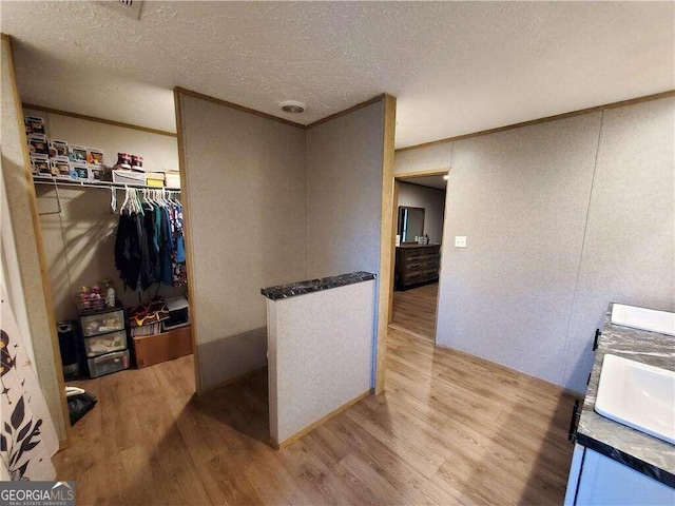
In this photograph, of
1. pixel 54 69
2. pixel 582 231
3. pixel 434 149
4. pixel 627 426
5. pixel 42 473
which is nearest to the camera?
pixel 627 426

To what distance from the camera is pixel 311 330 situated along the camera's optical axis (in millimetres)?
1737

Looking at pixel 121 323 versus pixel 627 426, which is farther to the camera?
pixel 121 323

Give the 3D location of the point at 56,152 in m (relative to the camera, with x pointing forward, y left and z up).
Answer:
(2.17, 2.28, 0.82)

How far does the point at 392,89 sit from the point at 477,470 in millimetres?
2463

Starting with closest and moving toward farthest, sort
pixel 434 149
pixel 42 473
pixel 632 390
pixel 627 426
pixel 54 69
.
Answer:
pixel 627 426
pixel 632 390
pixel 42 473
pixel 54 69
pixel 434 149

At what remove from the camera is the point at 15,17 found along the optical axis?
47.3 inches

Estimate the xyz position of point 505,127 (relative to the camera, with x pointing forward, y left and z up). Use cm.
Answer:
(249, -157, 117)

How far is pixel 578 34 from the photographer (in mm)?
1243

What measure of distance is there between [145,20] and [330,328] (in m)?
1.89

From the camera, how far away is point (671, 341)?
4.71 ft

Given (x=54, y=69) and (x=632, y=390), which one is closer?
(x=632, y=390)

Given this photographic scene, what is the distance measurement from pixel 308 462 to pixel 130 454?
1084 mm

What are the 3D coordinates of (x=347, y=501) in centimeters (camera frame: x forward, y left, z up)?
(139, -5, -129)

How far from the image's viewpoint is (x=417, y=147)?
3197 millimetres

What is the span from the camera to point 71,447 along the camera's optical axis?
166 cm

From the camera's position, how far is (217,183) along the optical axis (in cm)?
212

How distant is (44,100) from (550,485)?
14.3ft

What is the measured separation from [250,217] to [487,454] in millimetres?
2418

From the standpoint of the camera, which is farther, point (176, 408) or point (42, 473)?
point (176, 408)

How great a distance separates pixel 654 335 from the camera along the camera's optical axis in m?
1.48

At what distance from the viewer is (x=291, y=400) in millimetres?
1713

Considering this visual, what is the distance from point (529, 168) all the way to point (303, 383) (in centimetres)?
260
